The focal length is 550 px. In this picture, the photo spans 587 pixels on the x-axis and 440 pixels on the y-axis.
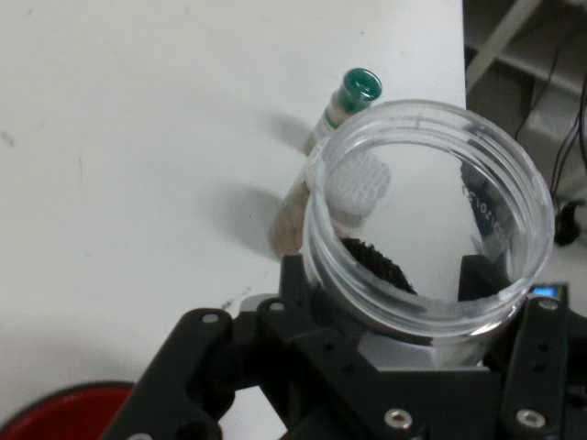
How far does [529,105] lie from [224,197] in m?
1.357

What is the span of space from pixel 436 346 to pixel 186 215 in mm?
369

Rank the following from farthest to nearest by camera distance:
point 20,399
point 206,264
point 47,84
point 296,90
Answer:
point 296,90, point 47,84, point 206,264, point 20,399

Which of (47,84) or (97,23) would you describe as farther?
(97,23)

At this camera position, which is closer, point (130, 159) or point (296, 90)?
point (130, 159)

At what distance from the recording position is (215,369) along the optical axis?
0.437 feet

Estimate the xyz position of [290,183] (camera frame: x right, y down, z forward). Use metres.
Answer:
(-0.004, -0.035, 0.540)

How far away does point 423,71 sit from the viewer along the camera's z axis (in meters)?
0.688

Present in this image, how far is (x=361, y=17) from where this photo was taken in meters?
0.703

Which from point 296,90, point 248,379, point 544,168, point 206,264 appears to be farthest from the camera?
point 544,168

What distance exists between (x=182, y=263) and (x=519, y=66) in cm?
115.9

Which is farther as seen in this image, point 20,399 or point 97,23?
point 97,23

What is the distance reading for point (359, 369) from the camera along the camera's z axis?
0.351 feet

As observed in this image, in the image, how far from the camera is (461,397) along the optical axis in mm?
109

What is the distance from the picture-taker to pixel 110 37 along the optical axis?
1.834 feet

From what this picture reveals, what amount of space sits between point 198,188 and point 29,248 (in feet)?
0.482

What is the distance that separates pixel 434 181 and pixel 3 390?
34.2cm

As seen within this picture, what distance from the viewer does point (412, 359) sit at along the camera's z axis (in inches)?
5.92

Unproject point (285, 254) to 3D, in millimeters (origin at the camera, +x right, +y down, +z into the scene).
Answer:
(-7, 31, 485)

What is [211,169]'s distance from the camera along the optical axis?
1.706 feet

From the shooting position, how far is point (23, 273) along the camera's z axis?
42.4 centimetres

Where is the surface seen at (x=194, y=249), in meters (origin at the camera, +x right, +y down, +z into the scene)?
(-0.085, 0.026, 0.475)
